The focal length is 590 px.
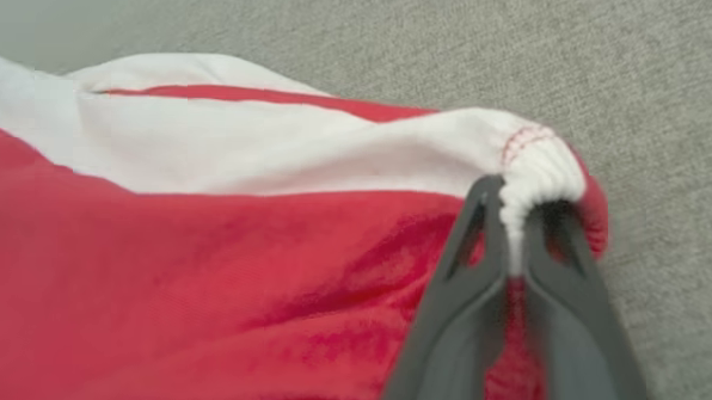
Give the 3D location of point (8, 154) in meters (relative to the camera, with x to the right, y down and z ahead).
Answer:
(-0.105, -0.015, 0.206)

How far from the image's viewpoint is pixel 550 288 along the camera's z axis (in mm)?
73

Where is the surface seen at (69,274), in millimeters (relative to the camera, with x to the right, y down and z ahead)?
(-70, 18, 169)

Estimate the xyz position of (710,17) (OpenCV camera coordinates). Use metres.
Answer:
(0.081, -0.042, 0.119)

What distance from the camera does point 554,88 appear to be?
133 mm

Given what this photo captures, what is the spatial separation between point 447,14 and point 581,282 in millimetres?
119

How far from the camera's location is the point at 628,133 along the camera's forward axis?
116 millimetres

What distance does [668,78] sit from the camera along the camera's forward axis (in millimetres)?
117

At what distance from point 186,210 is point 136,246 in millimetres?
16

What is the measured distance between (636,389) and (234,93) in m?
0.143

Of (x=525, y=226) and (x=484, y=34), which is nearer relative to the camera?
(x=525, y=226)

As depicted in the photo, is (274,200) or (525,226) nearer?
(525,226)

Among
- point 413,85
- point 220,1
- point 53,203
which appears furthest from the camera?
point 220,1

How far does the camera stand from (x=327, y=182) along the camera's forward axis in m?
0.137

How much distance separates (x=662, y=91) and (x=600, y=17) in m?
0.032

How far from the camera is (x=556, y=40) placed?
0.142m

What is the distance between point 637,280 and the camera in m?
0.101

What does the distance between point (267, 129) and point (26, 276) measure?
0.248 feet

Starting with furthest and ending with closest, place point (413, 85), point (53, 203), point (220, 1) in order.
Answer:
point (220, 1), point (53, 203), point (413, 85)

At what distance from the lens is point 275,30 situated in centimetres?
22.5

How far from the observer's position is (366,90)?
173 mm

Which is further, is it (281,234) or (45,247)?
(45,247)
